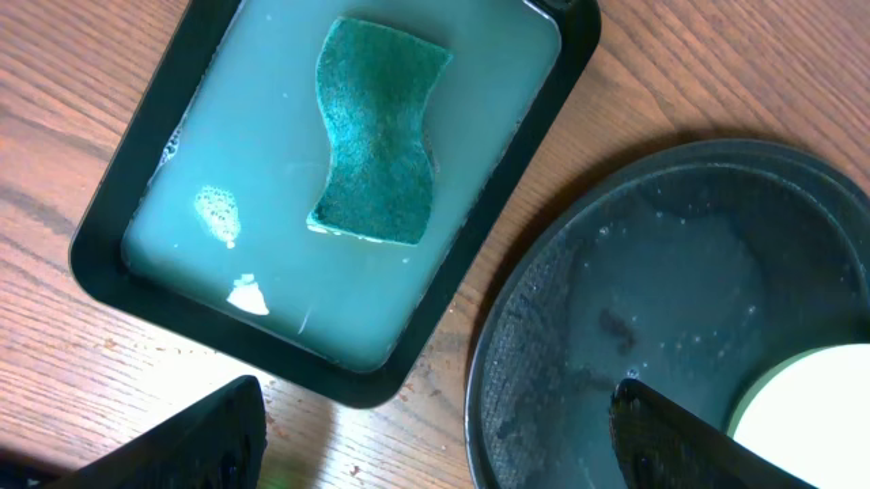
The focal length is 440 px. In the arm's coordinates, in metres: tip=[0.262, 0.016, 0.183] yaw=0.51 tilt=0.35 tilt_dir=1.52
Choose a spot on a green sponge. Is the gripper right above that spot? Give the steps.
Green sponge: pixel (378, 65)
Going straight down, the gripper lands at: (379, 250)
Offset right in the image ~ -0.001 m
Offset up in the image ~ 0.106 m
Image right, in the arm's axes = (cos(yaw), sin(yaw)) = (cos(0.51), sin(0.51)) = (0.873, 0.488)
Image up, in the arm's axes = (-sin(yaw), cos(yaw)) = (-0.488, 0.873)
Move = offset right * image right + offset up * image up = -0.001 * (0.873, 0.488) + 0.106 * (-0.488, 0.873) = (-0.053, 0.092) m
Goal = tip + move = (0.262, 0.016) + (-0.053, 0.092) = (0.209, 0.108) m
Length of the move = sqrt((-0.053)**2 + 0.092**2) = 0.106 m
Lined up (within 0.02 m)? 0.106 >= 0.02, so no
